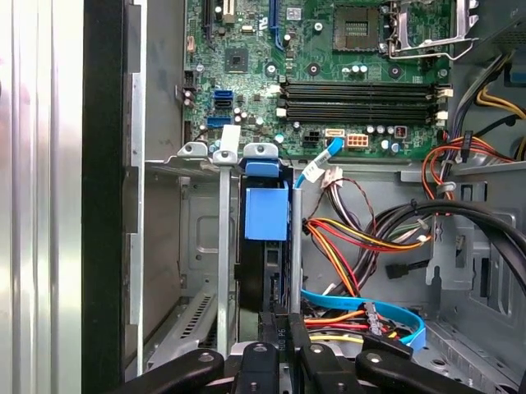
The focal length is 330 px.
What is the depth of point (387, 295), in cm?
31.9
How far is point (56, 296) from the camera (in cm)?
33.0
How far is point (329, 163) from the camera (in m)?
0.313
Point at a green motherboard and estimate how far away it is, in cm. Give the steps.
Pixel: (274, 55)
Edge pixels: (185, 76), (447, 80)
Size in pixels = sqrt((447 - 185)**2 + (80 - 76)**2) = 262 px
Actual size ~ 24.0 cm
Depth = focal length * actual size / size in pixels = 330 * 24.0 / 262 = 30.2 cm
